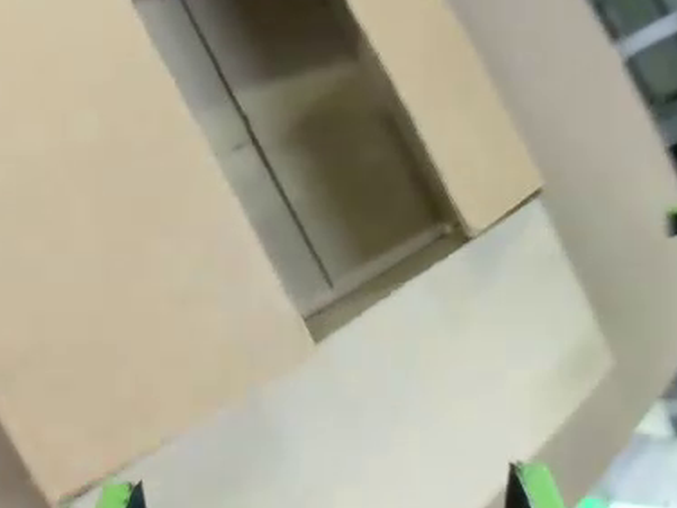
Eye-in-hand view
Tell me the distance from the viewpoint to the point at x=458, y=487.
33.7 cm.
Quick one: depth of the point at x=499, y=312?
38.1 cm.
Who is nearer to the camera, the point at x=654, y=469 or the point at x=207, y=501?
The point at x=207, y=501.
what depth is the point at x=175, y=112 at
26.0 cm.
